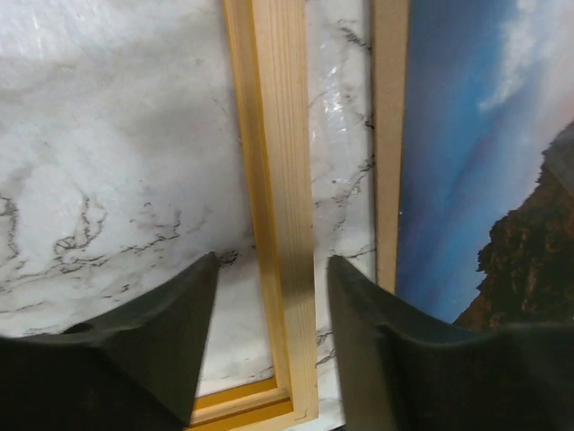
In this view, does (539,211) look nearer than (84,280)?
No

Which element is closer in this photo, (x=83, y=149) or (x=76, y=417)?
(x=76, y=417)

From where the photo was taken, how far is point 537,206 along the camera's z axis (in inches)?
7.08

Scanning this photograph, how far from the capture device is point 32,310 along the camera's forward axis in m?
0.142

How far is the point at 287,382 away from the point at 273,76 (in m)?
0.153

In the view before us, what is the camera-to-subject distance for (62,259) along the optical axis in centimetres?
13.5

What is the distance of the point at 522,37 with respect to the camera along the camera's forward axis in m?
0.132

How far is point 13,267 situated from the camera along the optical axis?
0.131m

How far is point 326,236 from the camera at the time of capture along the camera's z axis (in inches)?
6.33

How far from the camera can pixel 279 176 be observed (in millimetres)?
120

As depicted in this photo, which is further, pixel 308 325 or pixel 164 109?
pixel 308 325

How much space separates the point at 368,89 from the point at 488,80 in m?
0.050

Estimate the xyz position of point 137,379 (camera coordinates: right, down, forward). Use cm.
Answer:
(-3.1, 3.3, 7.1)

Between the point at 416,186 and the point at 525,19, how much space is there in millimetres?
72

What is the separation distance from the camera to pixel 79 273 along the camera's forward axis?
139 millimetres

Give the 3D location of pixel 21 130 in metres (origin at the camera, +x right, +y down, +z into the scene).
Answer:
(-0.085, -0.028, 0.110)

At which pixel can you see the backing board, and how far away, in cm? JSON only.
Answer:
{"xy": [387, 135], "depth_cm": 14.0}

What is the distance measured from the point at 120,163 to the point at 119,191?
0.035ft
